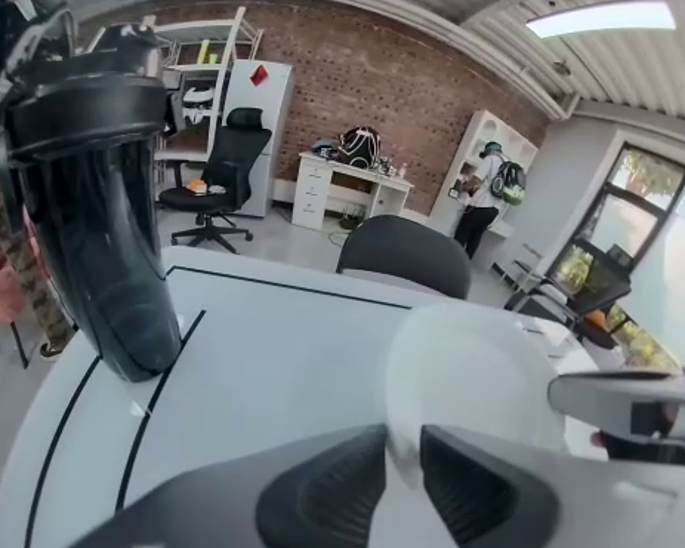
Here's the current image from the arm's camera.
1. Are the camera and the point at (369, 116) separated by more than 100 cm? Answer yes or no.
Yes.
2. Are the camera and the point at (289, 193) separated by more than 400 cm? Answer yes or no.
No.
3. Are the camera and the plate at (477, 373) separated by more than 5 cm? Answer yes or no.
Yes.
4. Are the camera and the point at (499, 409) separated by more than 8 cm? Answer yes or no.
Yes.
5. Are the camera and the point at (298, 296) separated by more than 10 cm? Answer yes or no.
Yes.
